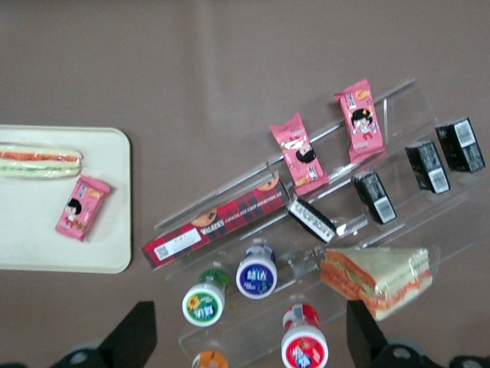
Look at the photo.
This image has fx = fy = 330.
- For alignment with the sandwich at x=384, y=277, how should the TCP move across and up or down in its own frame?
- The sideways and vertical offset from the gripper's axis to the sandwich at x=384, y=277 is 12.8 cm right and 6.5 cm down.
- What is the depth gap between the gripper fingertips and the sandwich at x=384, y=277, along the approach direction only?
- Counting only the direction the gripper points, the sandwich at x=384, y=277 is ahead of the jaw tips by 19.0 cm.
